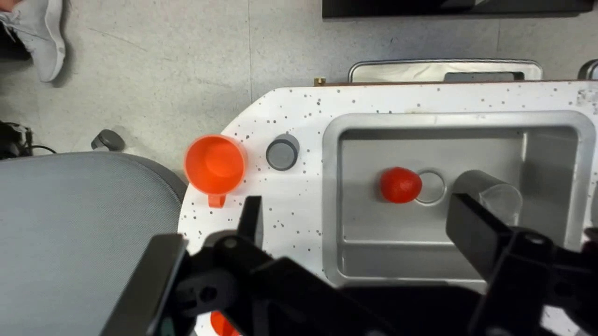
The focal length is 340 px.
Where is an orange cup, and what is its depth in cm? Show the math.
Pixel: (215, 163)
Endpoints: (189, 146), (237, 186)
Span in pixels = sqrt((237 - 189)**2 + (186 - 146)**2) = 62 px
Physical span ~ 5.9 cm
Depth = focal length * physical span / span in pixels = 340 * 5.9 / 62 = 32.4 cm
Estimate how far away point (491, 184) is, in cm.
33.9
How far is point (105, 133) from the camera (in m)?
0.885
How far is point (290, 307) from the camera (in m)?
0.080
